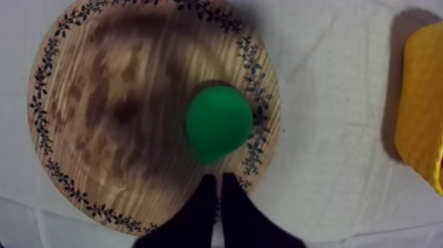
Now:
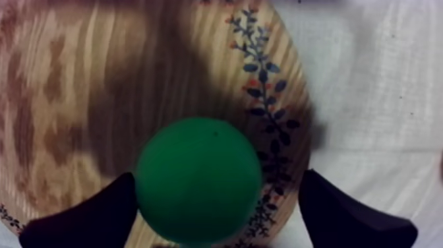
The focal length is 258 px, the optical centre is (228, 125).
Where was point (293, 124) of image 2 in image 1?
[269, 96]
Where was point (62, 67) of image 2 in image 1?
[138, 61]
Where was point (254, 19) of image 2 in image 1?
[249, 41]
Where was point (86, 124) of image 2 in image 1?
[149, 95]
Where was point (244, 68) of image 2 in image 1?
[243, 66]
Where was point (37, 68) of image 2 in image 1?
[119, 60]
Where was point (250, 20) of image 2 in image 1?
[247, 42]
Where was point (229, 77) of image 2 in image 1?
[236, 70]
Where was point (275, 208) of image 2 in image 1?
[262, 151]
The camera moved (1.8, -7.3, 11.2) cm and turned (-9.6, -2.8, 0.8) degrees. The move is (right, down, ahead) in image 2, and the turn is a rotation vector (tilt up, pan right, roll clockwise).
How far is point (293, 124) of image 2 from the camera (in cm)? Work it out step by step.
In image 1: (269, 96)
Lens distortion: small
With the camera's turn undone = (269, 96) rotated by (9.6, 2.8, -0.8) degrees = (283, 50)
Disparity in y = 50 - 124 = -74 px
Pixels from centre = 50 - 125 = -75 px
Depth = (focal length * move down - pixels from centre * move ahead) / disparity = (258 * (-7.3) - (-75) * 11.2) / (-74) = (-1883.4 - (-840)) / (-74) = -1043.4 / (-74) = 14.1 cm
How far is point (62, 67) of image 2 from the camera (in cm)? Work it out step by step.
In image 1: (138, 61)
Lens distortion: too large to triangulate
Estimated depth ≈ 13.1 cm
